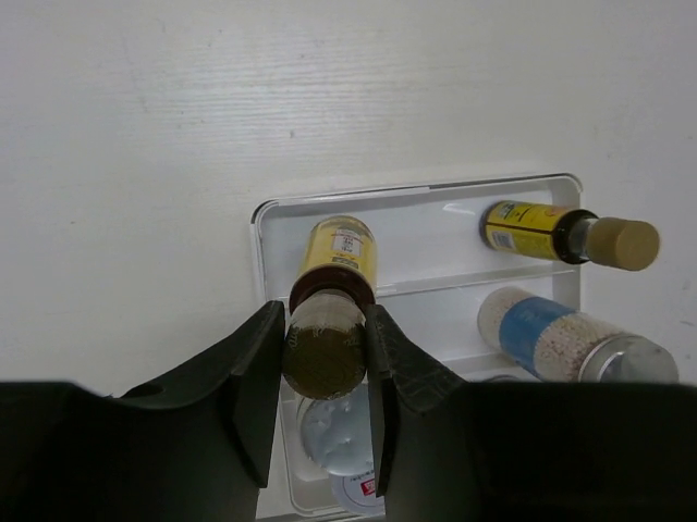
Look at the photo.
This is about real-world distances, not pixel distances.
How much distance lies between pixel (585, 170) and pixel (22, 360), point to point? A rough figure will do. 52 cm
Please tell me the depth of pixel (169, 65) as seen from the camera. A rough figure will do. 34 cm
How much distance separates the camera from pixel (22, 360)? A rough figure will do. 36 cm
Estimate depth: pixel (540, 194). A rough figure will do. 38 cm
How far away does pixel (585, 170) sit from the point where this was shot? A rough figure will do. 39 cm
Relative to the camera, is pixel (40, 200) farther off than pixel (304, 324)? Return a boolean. True
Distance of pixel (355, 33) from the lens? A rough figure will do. 35 cm
